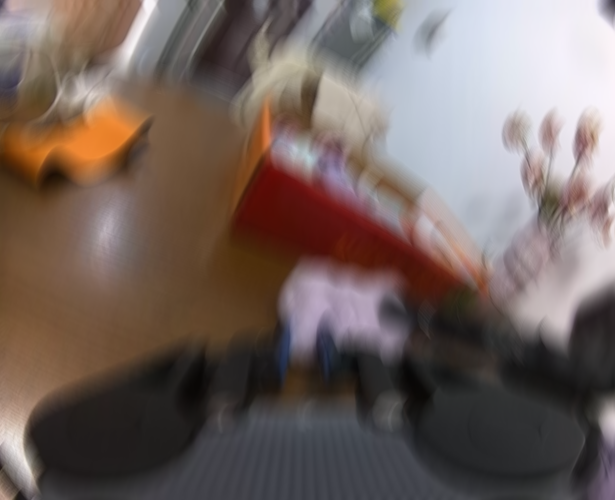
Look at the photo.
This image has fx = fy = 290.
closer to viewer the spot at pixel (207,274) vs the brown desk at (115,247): brown desk at (115,247)
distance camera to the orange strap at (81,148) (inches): 6.4
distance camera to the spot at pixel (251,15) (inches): 118.6
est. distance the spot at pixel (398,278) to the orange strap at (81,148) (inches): 12.1
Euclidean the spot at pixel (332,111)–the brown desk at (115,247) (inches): 37.6
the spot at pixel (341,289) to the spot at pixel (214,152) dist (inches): 8.8
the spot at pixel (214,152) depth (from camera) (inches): 11.6
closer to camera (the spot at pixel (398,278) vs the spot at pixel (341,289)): spot at pixel (341,289)
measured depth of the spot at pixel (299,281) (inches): 6.7
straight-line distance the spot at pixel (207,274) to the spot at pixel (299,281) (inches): 2.3
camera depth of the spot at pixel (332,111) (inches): 36.4
